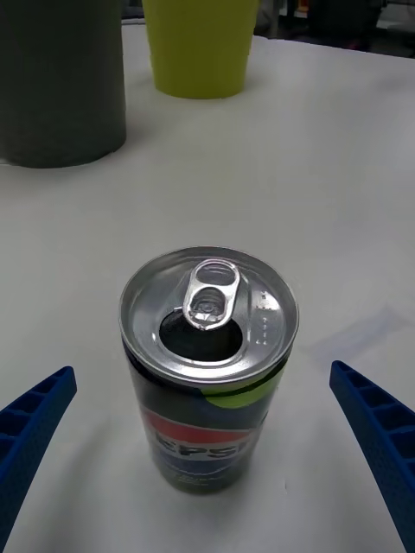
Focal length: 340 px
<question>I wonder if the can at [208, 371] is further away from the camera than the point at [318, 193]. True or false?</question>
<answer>False.</answer>
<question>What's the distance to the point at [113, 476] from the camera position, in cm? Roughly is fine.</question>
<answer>16</answer>
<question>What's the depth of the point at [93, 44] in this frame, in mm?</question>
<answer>321</answer>
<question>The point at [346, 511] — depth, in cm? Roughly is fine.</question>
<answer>15</answer>
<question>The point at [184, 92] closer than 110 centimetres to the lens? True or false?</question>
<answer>True.</answer>
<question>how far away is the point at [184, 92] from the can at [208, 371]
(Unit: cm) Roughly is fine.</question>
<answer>56</answer>
